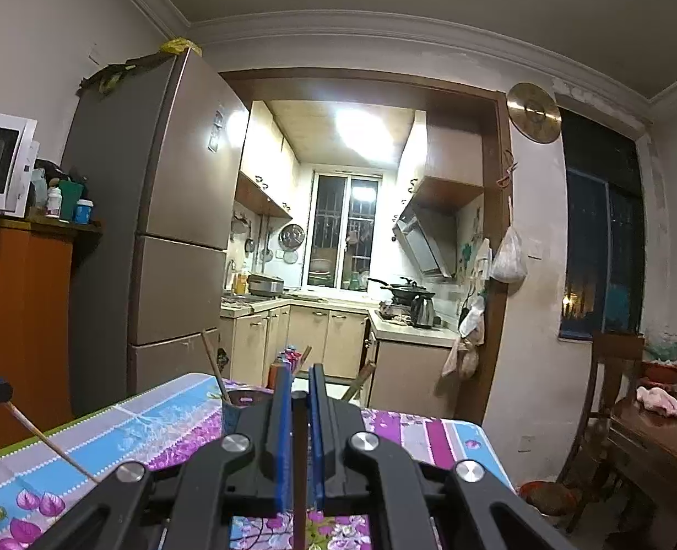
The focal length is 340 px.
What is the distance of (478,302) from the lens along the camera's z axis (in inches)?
63.22

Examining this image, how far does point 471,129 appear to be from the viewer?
179.7cm

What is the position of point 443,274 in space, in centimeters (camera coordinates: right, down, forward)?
(76.8, -0.8, 238.6)

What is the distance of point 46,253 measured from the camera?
73.4 centimetres

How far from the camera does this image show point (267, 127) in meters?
2.507

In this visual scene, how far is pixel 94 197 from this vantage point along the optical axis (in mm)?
958

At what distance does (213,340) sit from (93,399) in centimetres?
60.4

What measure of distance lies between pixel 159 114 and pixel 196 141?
197mm

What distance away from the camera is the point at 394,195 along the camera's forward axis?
3773 mm

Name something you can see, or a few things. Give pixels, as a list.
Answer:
- dining table (673,443)
- dark chopstick (297,510)
- chair (612,372)
- holder (229,416)

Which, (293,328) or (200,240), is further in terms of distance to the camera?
(293,328)

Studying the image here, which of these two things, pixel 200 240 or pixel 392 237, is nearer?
pixel 200 240

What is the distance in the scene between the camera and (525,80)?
1500mm

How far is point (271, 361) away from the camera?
8.980ft

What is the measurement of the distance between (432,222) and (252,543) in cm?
240.1

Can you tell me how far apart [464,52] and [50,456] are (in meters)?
2.288

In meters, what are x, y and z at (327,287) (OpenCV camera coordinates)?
(-0.125, 0.147, 3.857)

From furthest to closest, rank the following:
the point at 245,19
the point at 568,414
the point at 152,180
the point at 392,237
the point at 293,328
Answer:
1. the point at 392,237
2. the point at 293,328
3. the point at 245,19
4. the point at 568,414
5. the point at 152,180
